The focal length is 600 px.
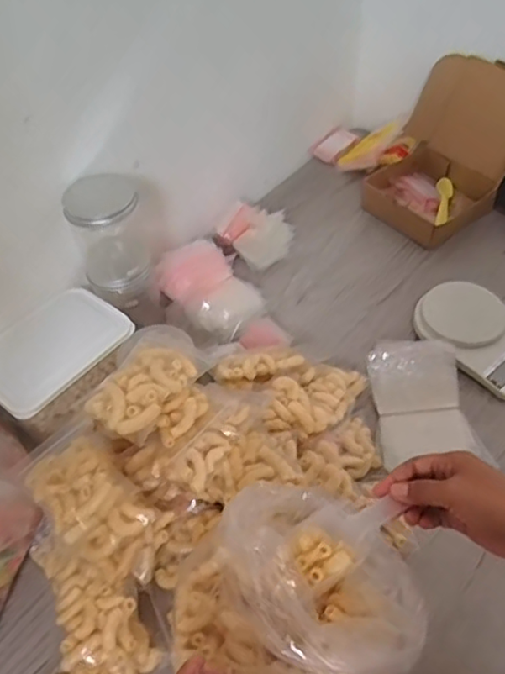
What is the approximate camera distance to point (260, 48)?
1.129m

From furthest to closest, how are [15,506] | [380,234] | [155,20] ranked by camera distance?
1. [155,20]
2. [380,234]
3. [15,506]

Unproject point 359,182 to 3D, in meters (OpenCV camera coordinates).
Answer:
(0.189, -0.273, 1.066)

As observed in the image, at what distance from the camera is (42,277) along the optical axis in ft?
2.548

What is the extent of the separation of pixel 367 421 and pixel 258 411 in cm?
15.9

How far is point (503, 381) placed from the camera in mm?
791

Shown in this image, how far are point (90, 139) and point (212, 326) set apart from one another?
295mm

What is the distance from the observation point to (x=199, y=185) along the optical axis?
0.921m

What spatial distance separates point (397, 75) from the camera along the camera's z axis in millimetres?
1066

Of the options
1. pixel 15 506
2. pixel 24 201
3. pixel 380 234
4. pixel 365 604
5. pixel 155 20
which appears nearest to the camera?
pixel 365 604

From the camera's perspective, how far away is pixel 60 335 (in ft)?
2.514

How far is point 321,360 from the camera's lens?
839 millimetres

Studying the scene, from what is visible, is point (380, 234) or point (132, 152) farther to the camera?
point (380, 234)

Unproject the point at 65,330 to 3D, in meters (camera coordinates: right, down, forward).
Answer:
(-0.239, -0.008, 0.770)

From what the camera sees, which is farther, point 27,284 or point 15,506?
point 27,284

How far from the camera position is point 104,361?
2.508 feet

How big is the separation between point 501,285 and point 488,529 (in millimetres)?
558

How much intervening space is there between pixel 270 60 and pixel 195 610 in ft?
3.223

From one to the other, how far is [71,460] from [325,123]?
879 millimetres

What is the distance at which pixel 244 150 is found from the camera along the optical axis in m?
1.012

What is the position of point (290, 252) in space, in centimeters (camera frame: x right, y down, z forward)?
(6.0, -13.5, 96.3)

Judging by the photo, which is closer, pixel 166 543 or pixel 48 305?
pixel 166 543

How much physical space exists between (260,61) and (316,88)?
0.385 feet
